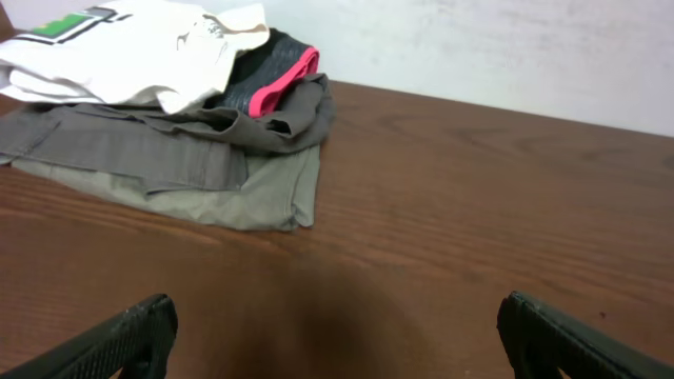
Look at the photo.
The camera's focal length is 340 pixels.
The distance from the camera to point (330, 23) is 0.509 metres.
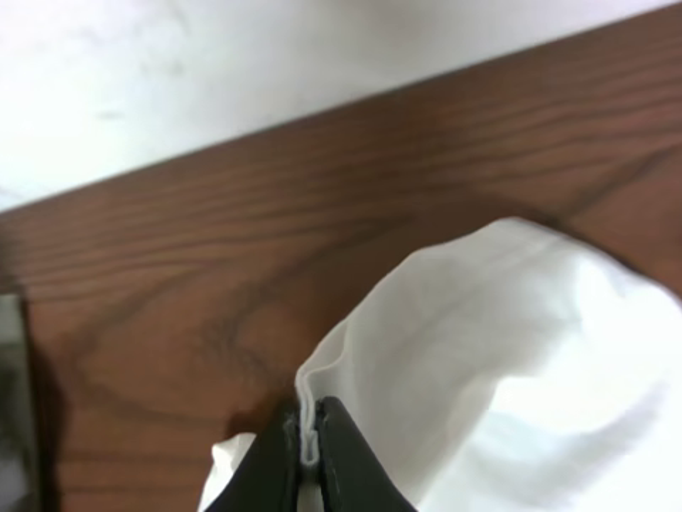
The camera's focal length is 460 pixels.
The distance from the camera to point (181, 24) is 0.169 metres.
